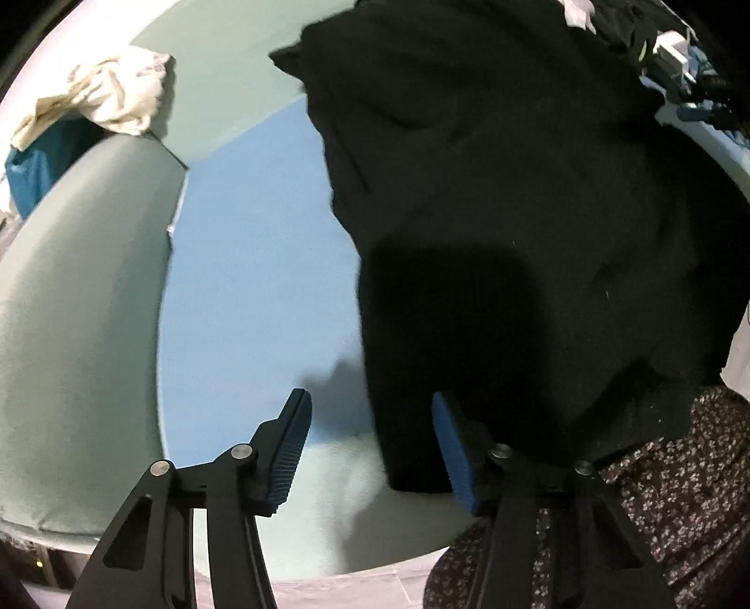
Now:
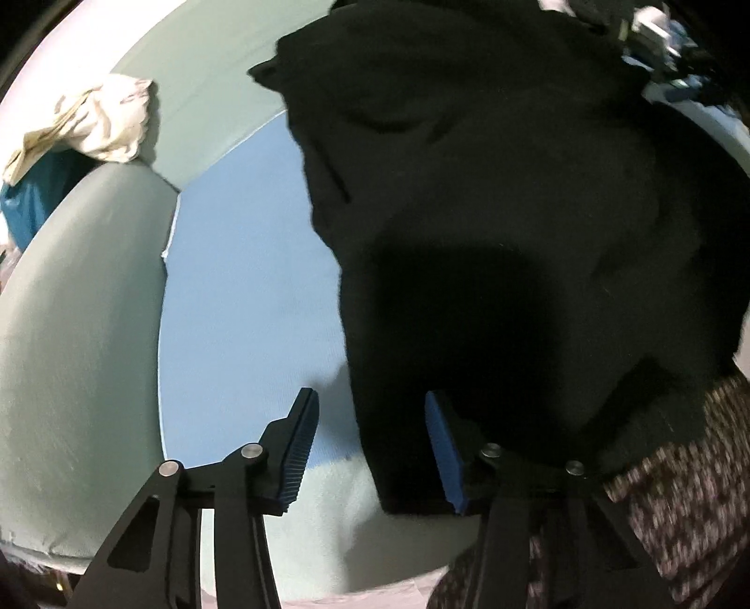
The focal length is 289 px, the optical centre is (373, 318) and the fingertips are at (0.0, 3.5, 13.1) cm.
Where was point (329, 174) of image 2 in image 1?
[349, 161]
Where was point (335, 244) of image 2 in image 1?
[355, 231]
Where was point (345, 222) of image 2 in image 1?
[364, 210]
